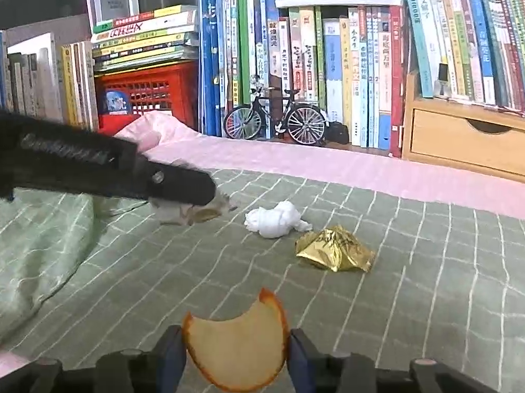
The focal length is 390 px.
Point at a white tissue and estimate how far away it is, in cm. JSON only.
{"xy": [276, 222], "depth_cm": 34.8}
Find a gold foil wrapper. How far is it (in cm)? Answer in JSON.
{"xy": [334, 249], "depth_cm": 30.6}
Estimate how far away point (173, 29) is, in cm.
61.2
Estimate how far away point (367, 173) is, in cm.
49.4
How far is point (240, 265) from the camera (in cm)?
32.6
